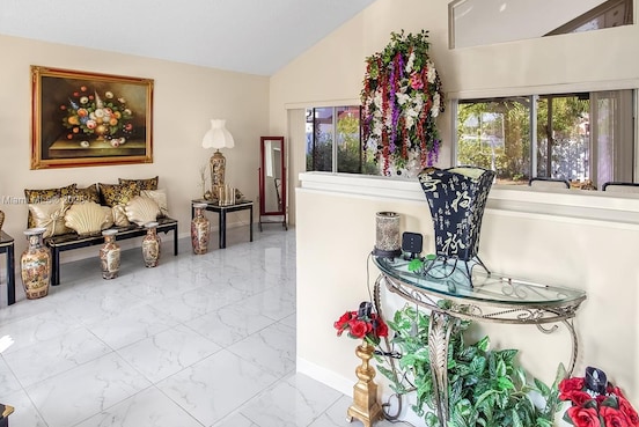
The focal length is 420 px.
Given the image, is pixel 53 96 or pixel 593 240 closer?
pixel 593 240

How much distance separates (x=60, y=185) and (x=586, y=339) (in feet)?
17.6

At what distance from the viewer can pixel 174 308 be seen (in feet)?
12.3

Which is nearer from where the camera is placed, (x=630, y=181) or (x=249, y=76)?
(x=630, y=181)

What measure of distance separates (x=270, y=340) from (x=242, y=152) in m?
4.58

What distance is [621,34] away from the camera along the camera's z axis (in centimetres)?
436

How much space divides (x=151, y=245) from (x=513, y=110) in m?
4.66

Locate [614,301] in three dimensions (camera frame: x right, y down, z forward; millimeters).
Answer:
(1075, 320, 1570)

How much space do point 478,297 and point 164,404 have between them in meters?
1.85

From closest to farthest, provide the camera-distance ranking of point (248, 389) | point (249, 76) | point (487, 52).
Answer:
point (248, 389), point (487, 52), point (249, 76)

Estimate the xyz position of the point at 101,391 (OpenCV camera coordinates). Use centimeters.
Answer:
(-130, 106, 248)

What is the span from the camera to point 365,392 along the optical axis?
2.17 meters

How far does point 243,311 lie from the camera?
3705mm

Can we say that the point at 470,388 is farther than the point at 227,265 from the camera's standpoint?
No

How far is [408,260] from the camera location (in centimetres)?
196

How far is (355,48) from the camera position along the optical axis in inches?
245

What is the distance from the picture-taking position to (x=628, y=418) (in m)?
1.40

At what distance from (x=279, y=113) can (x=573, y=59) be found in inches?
177

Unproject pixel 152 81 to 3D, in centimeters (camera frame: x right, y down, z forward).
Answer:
(-232, -183, 566)

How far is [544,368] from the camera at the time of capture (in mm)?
1762

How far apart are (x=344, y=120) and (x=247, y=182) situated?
2.02m

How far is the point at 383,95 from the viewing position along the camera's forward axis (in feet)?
17.6

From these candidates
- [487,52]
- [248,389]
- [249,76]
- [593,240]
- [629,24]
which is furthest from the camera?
[249,76]
